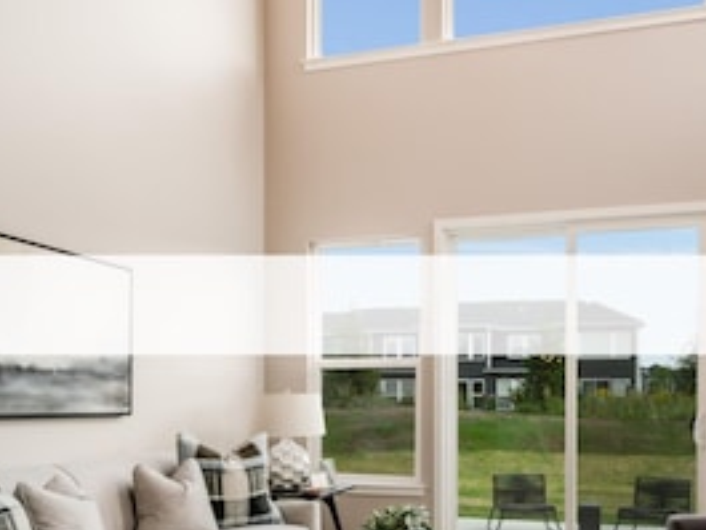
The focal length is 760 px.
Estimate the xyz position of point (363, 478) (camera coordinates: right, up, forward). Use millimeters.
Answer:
(105, -1431, 5129)

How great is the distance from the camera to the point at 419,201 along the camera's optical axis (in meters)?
5.08

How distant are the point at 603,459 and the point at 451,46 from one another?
9.33 feet

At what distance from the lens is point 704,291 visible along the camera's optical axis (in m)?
4.17

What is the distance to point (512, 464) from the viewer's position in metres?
4.72

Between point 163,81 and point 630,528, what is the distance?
3.78 meters

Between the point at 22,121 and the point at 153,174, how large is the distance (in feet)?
2.83

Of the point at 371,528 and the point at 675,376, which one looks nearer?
the point at 371,528

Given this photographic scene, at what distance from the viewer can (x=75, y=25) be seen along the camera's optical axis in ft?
13.7

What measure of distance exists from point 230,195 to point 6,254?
5.83 ft

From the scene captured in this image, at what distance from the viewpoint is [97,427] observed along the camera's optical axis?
4133 millimetres

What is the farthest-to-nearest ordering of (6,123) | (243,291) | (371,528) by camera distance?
(243,291), (6,123), (371,528)

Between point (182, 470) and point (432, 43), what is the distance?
3.07m

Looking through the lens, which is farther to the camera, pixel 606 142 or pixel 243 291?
pixel 243 291

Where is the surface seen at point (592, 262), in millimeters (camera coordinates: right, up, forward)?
(1501, 15, 4552)

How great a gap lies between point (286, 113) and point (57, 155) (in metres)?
1.94

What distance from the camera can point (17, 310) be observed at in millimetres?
3738

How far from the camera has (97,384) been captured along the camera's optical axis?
413 cm

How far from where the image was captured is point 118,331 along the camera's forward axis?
4.31 m

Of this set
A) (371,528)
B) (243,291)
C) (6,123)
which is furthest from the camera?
(243,291)

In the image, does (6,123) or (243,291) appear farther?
(243,291)

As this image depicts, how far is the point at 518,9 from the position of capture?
4978mm

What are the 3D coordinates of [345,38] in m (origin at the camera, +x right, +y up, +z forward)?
(0.00, 1.58, 5.60)
